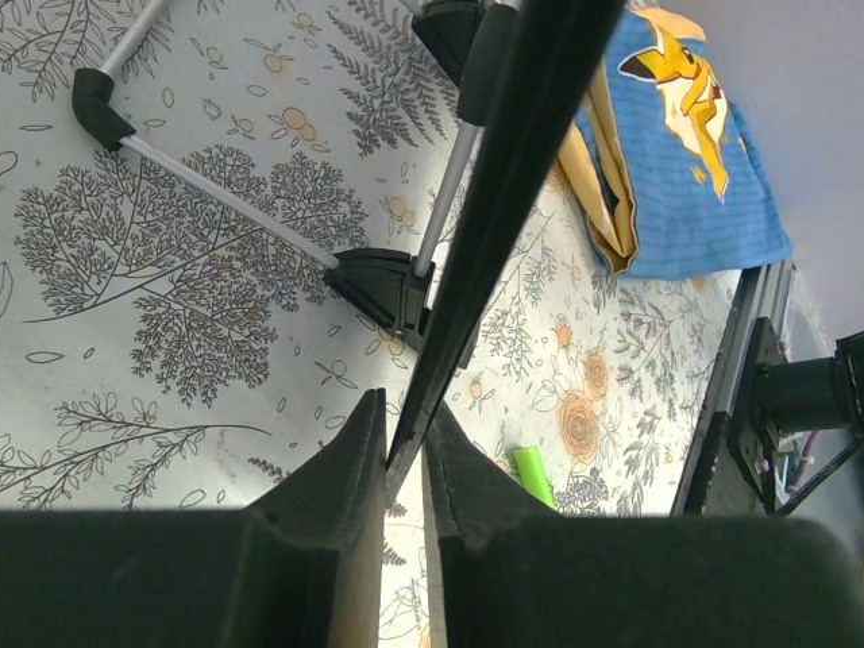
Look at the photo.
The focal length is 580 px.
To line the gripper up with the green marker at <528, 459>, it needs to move 58 mm to the right.
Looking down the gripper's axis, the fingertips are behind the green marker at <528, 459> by 53 mm.
